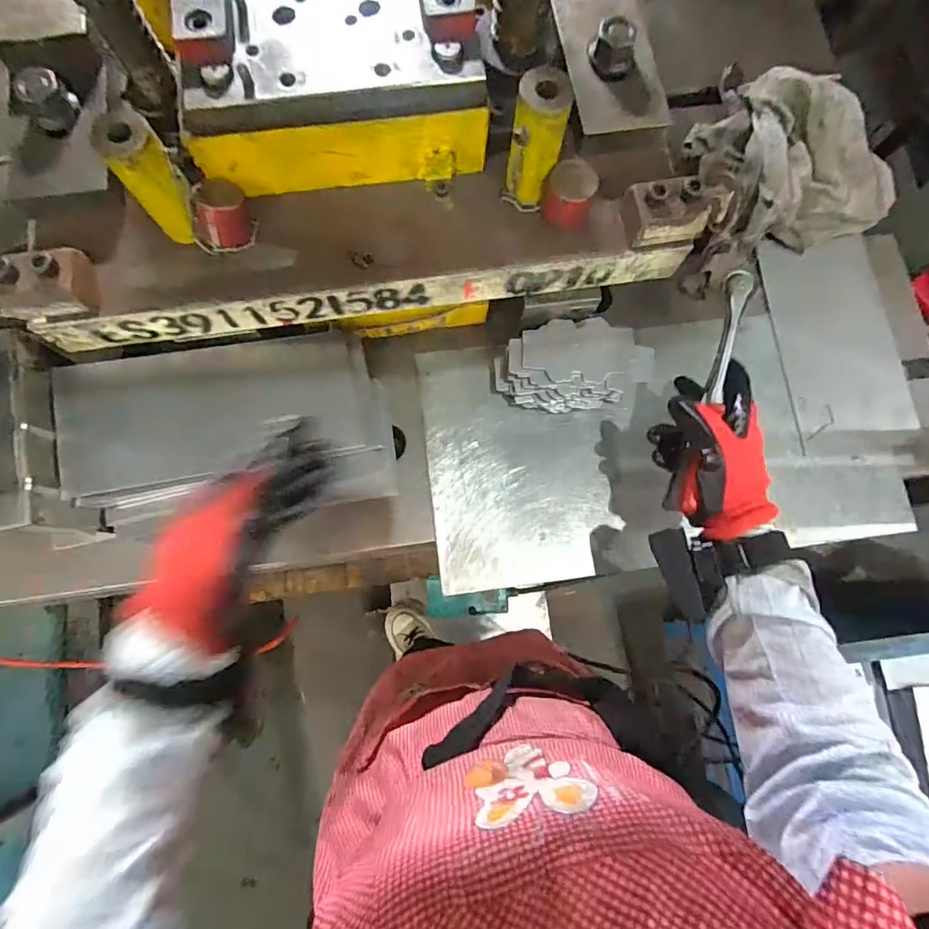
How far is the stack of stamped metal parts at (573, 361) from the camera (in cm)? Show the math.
Opposite edges: (495, 361), (653, 369)
Physical size ≈ 16.3 cm
Apparent size = √((653 − 495)² + (369 − 361)²) = 158 px
Focal length ≈ 510 px
Distance = focal length × physical size ÷ apparent size = 510 × 16.3 ÷ 158 = 52.6 cm
